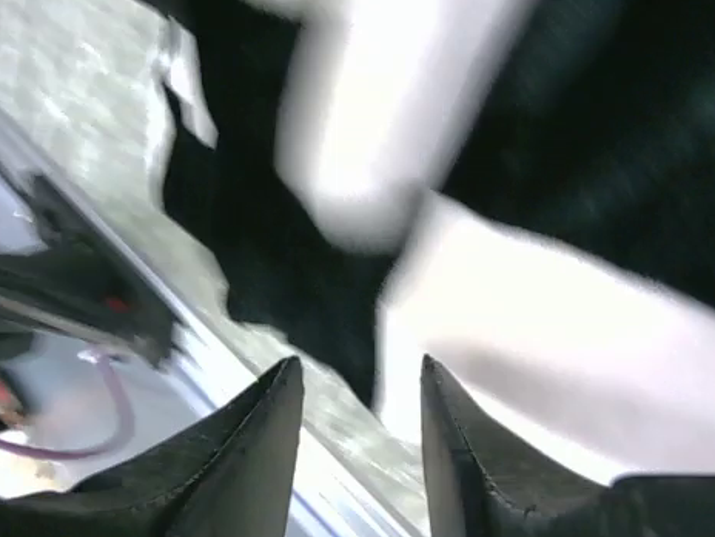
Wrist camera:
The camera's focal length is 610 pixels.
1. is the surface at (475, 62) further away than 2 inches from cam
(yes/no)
yes
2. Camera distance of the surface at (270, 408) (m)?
Roughly 0.11 metres.
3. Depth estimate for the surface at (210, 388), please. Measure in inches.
Depth: 18 inches.
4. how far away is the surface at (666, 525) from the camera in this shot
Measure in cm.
That's 3 centimetres.
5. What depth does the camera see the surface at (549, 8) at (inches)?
Estimated at 4 inches.
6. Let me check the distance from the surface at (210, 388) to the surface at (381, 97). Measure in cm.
Looks like 37 centimetres.
